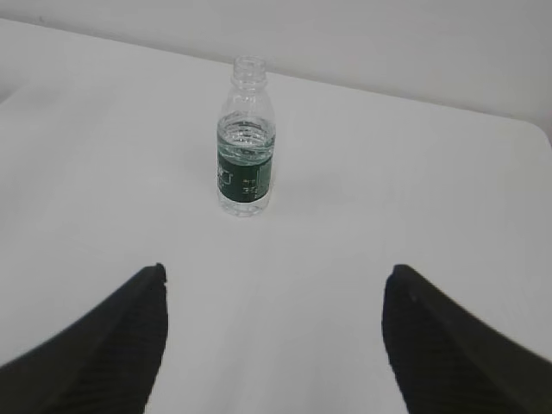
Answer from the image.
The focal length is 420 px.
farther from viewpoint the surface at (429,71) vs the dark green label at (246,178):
The surface at (429,71).
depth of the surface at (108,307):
9 centimetres.
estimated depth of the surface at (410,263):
45 centimetres.
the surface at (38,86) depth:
61 centimetres.
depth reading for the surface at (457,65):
64 centimetres.
